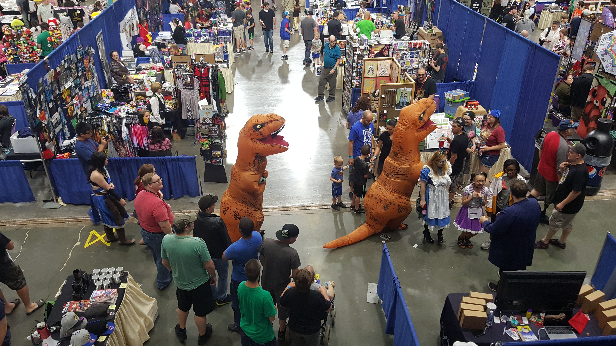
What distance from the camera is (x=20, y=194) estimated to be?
742cm

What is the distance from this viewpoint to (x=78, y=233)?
6.79 meters

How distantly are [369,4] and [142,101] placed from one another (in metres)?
13.5

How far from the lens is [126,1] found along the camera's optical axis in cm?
1290

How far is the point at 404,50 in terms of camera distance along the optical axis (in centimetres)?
1009

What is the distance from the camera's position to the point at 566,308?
14.4ft

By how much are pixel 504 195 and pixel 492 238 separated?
3.96 ft

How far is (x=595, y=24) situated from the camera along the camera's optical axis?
9.42 metres

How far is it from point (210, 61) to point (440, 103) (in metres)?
5.56

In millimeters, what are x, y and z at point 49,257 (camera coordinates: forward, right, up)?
(6302, -3757, -1232)

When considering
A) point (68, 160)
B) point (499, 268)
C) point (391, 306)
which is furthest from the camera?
point (68, 160)

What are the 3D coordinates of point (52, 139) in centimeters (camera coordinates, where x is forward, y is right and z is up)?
(745, -440, 57)

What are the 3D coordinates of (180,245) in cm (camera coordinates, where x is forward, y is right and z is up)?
(432, -126, -72)

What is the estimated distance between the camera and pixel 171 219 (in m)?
5.61

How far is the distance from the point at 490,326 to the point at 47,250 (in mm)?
6030

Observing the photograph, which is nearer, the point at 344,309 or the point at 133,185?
the point at 344,309

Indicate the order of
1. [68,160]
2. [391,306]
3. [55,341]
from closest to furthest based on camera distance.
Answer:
[55,341] < [391,306] < [68,160]

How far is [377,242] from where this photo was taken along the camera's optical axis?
21.6 ft

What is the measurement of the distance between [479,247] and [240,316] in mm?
3815

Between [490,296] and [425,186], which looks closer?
[490,296]

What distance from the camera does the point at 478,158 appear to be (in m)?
7.52

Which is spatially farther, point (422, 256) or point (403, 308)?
point (422, 256)

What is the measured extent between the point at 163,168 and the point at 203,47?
630cm
